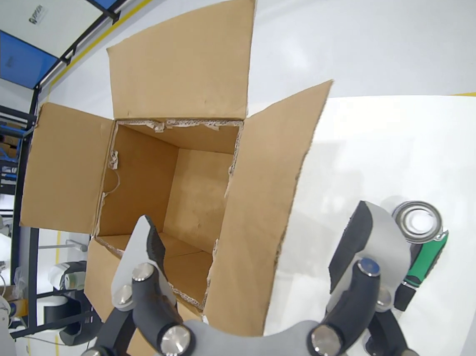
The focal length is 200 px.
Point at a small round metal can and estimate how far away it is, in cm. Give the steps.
Location: (419, 222)
Opposite edges: (407, 201), (431, 240)
Size in the image = sqrt((431 - 407)**2 + (240 - 201)**2) = 46 px
True size ~ 4.3 cm
Distance = focal length * true size / size in the image = 200 * 4.3 / 46 = 18.7 cm
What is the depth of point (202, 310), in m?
0.248
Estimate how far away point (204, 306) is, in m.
0.242
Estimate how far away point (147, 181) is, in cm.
44.8
